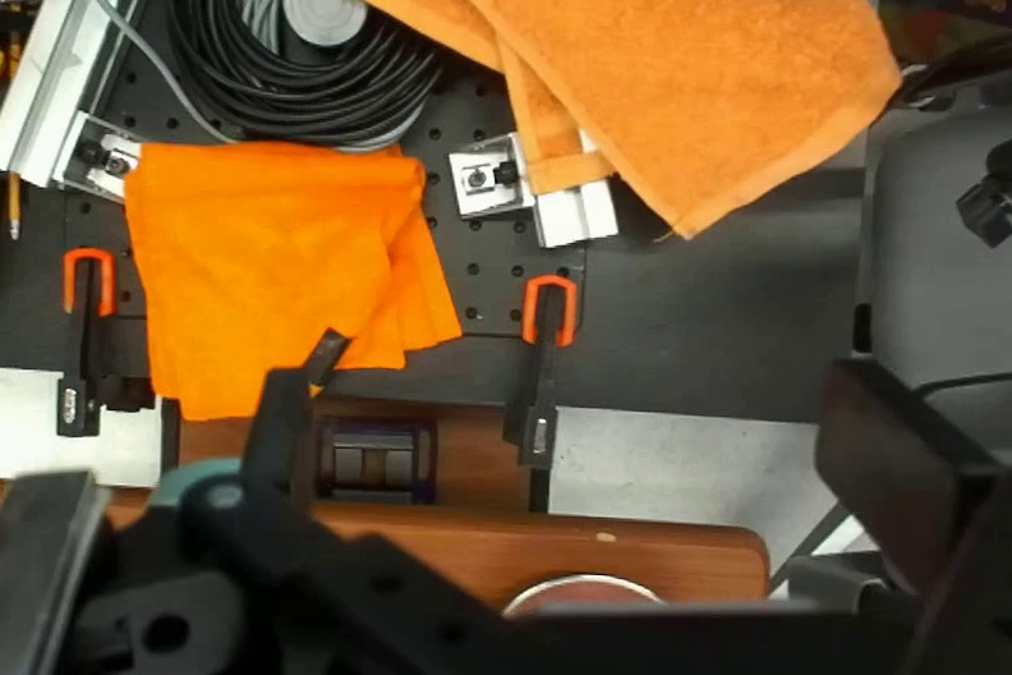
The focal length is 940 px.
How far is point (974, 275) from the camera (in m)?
0.701
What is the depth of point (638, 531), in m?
0.556
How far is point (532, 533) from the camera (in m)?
0.552
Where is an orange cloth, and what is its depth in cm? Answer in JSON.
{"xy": [280, 237], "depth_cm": 51.7}
